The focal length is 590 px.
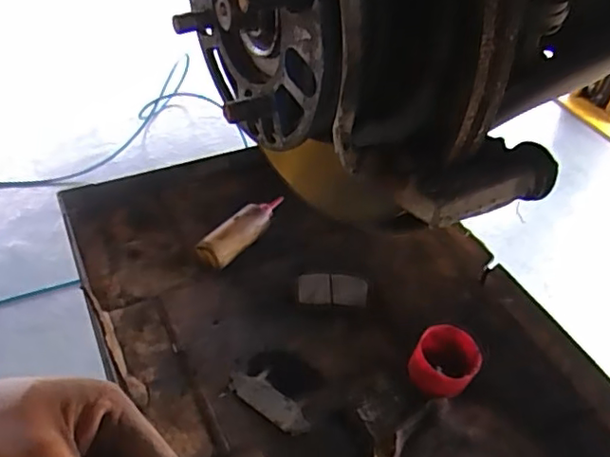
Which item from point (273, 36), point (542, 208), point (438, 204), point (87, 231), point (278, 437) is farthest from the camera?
point (542, 208)

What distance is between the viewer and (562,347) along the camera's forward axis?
0.644 m

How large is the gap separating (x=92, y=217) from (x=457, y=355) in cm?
48.2

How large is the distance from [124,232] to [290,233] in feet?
0.701

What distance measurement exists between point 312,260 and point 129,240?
235 mm

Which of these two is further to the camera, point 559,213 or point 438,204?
point 559,213

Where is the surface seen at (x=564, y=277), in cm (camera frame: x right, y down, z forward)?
(79.9, 15.0, 184.9)

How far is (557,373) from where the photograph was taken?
639 mm

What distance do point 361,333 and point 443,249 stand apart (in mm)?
154

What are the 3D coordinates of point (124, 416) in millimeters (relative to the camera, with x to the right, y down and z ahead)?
(-76, 80, 247)

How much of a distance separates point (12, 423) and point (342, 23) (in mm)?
196

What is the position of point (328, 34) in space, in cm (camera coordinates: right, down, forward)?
(1.0, -8.0, 24.3)

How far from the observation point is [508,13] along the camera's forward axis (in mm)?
222

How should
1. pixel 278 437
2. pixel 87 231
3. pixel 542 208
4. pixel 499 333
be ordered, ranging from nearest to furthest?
pixel 278 437 < pixel 499 333 < pixel 87 231 < pixel 542 208

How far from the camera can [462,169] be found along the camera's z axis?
9.82 inches

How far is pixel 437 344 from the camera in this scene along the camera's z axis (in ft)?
2.027

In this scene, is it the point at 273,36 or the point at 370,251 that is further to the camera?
the point at 370,251

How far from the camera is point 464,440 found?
23.10 inches

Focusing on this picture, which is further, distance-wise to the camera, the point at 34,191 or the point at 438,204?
the point at 34,191

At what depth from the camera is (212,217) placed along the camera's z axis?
0.787m

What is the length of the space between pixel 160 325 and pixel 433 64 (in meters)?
0.496

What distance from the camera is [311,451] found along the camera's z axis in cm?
58.2

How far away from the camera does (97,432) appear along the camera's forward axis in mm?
238
